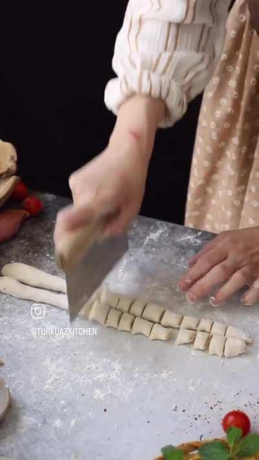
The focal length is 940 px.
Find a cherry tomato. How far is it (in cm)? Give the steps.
Pixel: (236, 421)
Edges: (223, 418), (250, 425)
Apparent size = sqrt((250 - 223)**2 + (425 - 418)**2) = 28 px
Actual size ~ 2.8 cm
Depth = focal length * actual size / apparent size = 940 * 2.8 / 28 = 94.0 cm
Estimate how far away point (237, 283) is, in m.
1.089
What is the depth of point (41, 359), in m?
1.044
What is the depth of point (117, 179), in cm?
92.3
